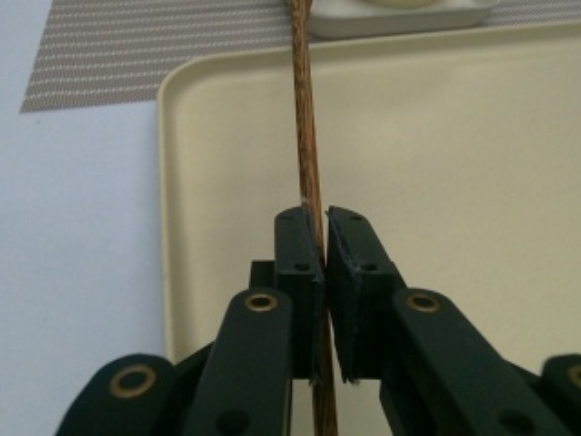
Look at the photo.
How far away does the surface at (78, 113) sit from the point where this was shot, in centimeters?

Around 20.7 cm.

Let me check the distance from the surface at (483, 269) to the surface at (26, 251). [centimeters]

~18.6 cm

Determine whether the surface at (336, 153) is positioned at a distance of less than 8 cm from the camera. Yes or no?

no

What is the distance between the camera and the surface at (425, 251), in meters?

Approximately 0.164 m.

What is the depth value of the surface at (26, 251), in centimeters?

15.6 cm, roughly.

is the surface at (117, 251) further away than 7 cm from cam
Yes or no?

yes

